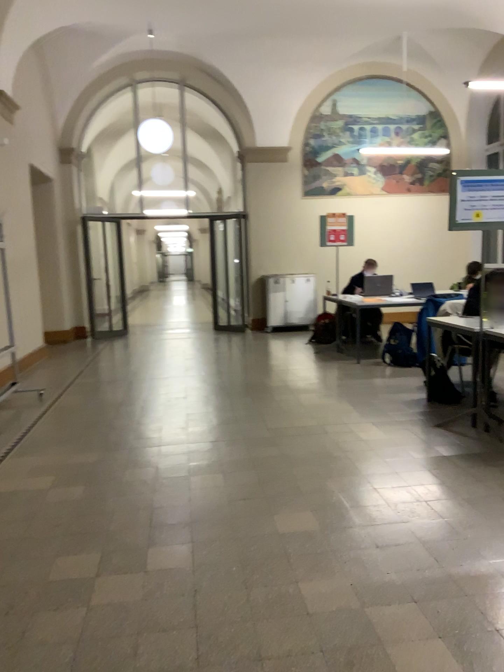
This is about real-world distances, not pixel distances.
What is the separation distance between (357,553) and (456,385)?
8.63 ft

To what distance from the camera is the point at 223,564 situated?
233 cm

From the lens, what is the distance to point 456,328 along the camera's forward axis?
14.1ft

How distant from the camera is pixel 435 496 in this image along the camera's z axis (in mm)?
2914

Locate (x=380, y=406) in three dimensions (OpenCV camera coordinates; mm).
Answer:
(1069, 645, 4613)

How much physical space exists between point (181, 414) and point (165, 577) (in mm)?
2304

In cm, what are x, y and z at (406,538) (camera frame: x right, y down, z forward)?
(69, 93, 249)

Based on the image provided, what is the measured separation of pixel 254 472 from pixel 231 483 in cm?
20

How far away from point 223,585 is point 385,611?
24.3 inches

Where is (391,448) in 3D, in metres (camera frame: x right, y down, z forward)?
(0.91, 0.78, 3.64)

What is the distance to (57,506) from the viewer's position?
2947 mm

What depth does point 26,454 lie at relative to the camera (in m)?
3.75

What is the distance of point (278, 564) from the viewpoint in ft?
7.58

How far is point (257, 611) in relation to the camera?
200cm

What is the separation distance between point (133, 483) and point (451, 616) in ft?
6.14

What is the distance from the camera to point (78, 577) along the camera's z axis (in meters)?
2.29

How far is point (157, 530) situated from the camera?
265 cm
